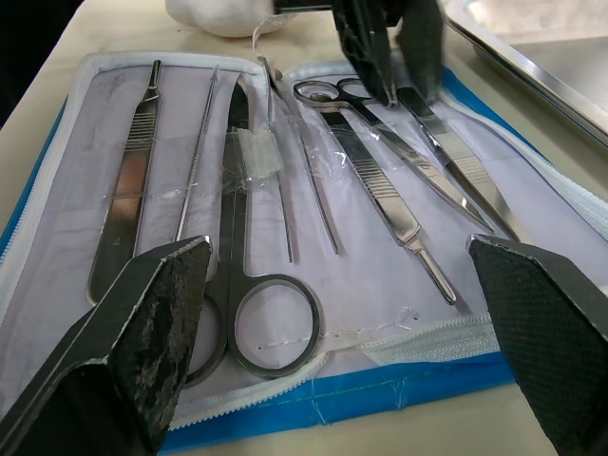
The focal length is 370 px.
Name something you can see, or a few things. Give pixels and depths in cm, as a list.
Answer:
- scalpel handle (133, 171): 13.1 cm

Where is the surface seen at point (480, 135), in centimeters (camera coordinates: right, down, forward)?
(7.3, -3.6, 15.3)

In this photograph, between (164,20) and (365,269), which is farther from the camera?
(164,20)

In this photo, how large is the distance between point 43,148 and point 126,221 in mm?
52

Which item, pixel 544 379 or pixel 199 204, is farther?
pixel 199 204

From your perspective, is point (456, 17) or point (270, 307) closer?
point (270, 307)

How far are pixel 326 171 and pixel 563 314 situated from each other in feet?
0.289

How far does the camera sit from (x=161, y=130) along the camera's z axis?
14.9cm

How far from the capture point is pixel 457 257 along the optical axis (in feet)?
0.355

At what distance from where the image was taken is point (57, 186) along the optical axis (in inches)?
4.91

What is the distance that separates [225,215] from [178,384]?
0.057 meters

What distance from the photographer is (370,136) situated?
0.152 m

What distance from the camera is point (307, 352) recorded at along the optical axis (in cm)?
8.9

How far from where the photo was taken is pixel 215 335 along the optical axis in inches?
3.66

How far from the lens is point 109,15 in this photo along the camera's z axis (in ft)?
0.879

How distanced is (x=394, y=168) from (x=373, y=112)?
0.032 m

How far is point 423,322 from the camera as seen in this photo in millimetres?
94

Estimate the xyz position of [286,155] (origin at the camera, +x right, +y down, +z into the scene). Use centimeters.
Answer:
(-0.6, -2.6, 14.0)
